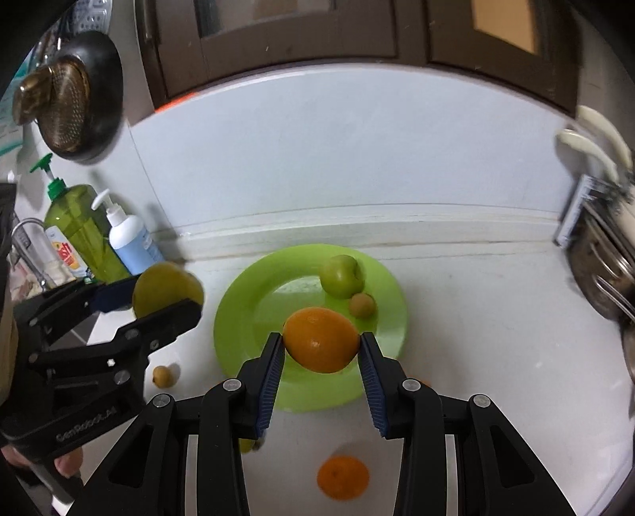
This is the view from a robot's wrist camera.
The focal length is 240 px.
Does the oval orange citrus fruit at (321,339) appear deeper in the image than the small tan round fruit at (362,304)? True or false?
Answer: False
I need the actual distance from the point at (263,242) to the oval orange citrus fruit at (321,339), not the on-screen one. (in inches)
Answer: 11.0 inches
Estimate depth: the point at (263,242). (in inches)
Answer: 14.1 inches
Depth comparison between the point at (196,214) and the green apple at (341,275): which is farther?
Answer: The point at (196,214)
Which is farther out, the point at (189,415) or the round lime-green plastic plate at (246,317)?
Answer: The round lime-green plastic plate at (246,317)
